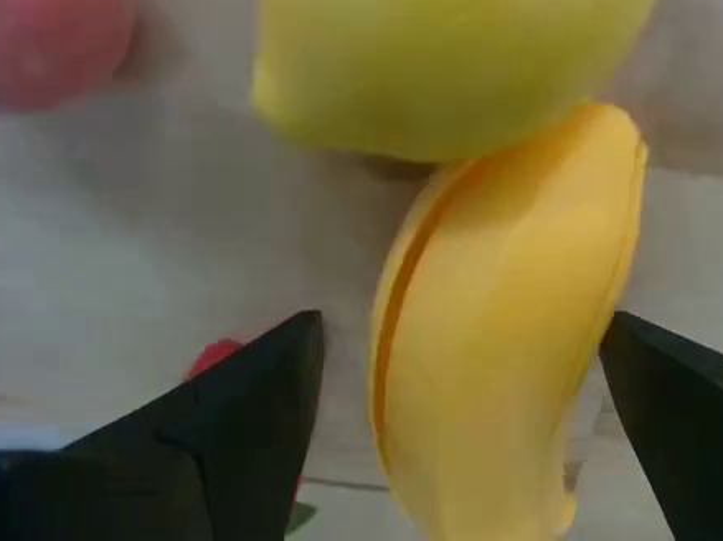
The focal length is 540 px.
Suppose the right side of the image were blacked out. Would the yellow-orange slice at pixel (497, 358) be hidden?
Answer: yes
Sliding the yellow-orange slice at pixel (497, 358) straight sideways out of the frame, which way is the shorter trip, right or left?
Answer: right
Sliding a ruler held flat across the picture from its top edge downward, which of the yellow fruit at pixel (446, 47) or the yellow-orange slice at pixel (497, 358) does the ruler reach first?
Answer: the yellow fruit
